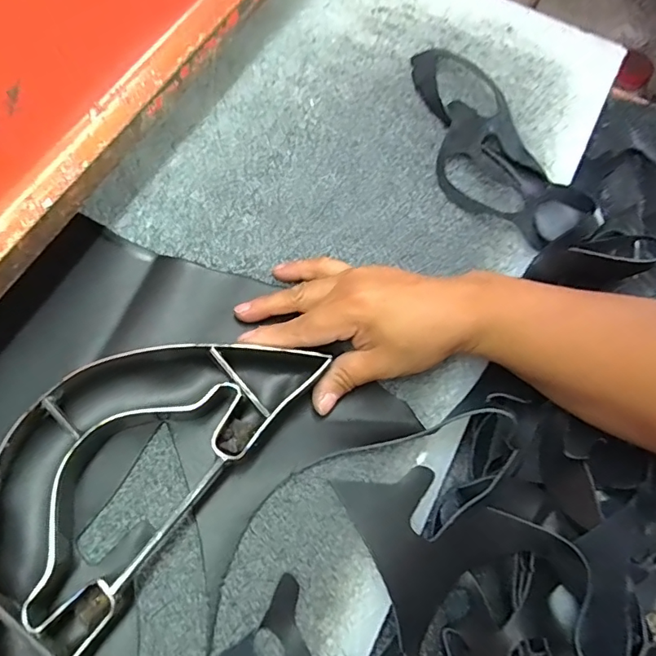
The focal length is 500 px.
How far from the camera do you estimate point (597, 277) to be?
0.38 meters

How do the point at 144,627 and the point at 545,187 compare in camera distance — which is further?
the point at 545,187

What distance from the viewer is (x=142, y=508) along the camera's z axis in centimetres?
30.5

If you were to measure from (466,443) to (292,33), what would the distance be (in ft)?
1.32

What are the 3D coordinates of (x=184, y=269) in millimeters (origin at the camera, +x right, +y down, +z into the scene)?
(-108, -44, 365)

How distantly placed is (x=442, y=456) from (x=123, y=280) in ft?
0.85

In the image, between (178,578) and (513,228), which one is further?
(513,228)

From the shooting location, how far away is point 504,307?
314mm

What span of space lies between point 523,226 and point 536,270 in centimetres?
4.7

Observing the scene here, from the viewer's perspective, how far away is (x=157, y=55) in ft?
1.13

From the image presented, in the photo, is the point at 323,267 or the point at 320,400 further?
the point at 323,267

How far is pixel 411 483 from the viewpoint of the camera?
1.078 ft

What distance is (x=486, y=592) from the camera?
34.0 centimetres

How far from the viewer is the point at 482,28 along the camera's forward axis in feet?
1.62

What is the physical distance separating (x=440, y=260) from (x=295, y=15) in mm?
291

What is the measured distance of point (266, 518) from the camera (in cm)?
31.2

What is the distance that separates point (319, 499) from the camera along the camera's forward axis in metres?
0.32

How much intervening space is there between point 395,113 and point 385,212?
0.11 meters

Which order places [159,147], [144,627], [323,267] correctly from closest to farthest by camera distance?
1. [144,627]
2. [323,267]
3. [159,147]

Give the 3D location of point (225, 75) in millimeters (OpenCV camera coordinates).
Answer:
(-93, -228, 440)

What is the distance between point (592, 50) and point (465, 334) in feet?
1.20

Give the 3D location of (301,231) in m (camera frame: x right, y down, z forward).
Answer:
(-0.021, -0.076, 0.391)

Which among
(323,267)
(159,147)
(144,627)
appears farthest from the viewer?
(159,147)
